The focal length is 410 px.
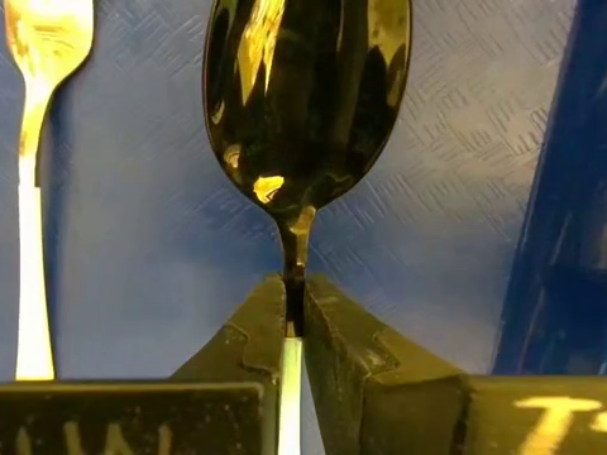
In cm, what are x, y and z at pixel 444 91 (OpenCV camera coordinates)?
(3.5, -3.4, 10.6)

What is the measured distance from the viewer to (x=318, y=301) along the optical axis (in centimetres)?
8.5

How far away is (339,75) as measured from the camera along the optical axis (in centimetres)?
9.3

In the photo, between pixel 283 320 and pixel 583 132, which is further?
pixel 583 132

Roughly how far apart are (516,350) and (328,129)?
0.075m

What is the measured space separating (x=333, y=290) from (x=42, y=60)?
0.340 feet

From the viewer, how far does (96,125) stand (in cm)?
11.6

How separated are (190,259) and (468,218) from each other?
0.077 m

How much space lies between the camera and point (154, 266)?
121mm

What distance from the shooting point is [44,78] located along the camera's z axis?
11.1cm

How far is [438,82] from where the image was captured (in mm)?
106

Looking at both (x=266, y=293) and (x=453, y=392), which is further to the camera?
(x=266, y=293)

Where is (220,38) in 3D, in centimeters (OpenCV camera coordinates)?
(-1.9, -4.3, 9.2)

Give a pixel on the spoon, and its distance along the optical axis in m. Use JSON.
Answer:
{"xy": [305, 94], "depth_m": 0.093}

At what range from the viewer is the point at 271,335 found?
0.070 meters

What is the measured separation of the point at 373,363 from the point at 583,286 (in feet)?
0.205

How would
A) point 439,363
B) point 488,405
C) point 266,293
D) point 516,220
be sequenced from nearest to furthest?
point 488,405, point 439,363, point 266,293, point 516,220

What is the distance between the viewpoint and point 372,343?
69 mm
